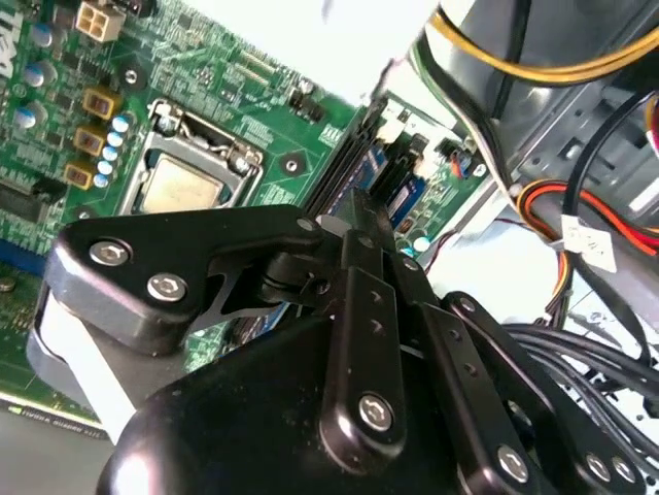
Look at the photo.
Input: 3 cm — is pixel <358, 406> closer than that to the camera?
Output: No.
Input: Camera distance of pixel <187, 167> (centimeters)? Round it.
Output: 18
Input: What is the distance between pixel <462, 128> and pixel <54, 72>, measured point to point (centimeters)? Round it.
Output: 17
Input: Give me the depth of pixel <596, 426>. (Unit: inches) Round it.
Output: 4
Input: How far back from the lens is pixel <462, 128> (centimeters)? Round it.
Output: 18
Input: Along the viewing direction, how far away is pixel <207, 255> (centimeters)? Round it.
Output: 9
